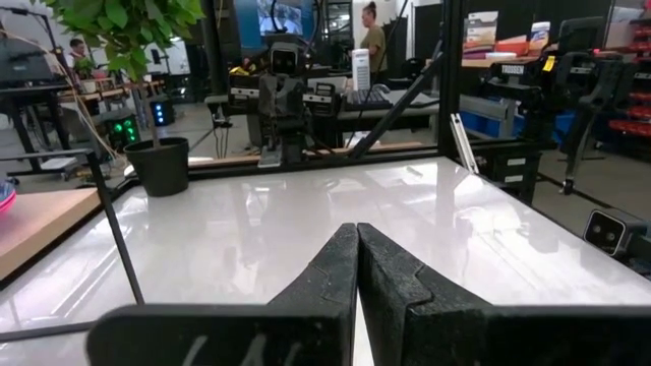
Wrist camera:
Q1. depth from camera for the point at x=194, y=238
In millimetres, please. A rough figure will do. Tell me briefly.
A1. 482 mm.

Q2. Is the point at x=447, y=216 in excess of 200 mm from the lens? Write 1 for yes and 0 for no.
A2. 1

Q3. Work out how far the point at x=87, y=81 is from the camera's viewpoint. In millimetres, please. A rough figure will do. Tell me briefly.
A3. About 3776 mm.

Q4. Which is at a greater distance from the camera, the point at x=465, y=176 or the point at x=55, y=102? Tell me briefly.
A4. The point at x=55, y=102 is the farther one.

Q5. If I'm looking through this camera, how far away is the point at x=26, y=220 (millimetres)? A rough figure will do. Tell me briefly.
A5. Around 229 mm.

